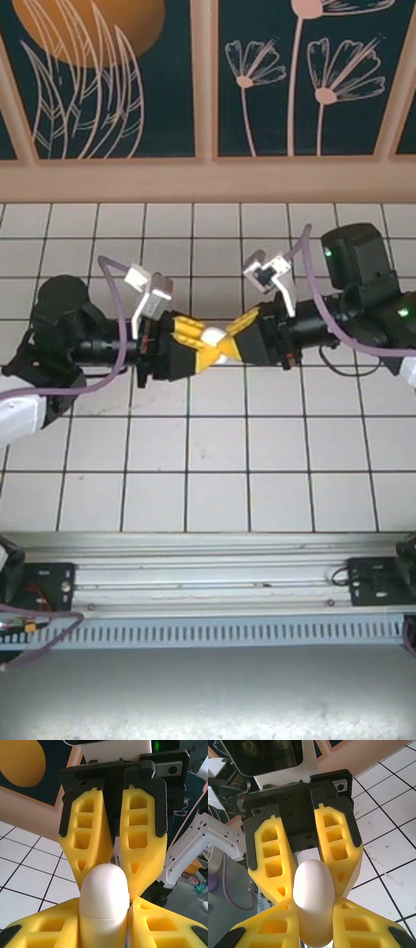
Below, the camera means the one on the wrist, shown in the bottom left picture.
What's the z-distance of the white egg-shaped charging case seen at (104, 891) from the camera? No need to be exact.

7 cm.

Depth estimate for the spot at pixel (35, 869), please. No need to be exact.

Looks like 51 cm.

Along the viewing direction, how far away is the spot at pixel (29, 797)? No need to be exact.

The spot at pixel (29, 797) sits about 66 cm away.

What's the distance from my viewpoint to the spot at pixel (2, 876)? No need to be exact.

43 cm from the camera.

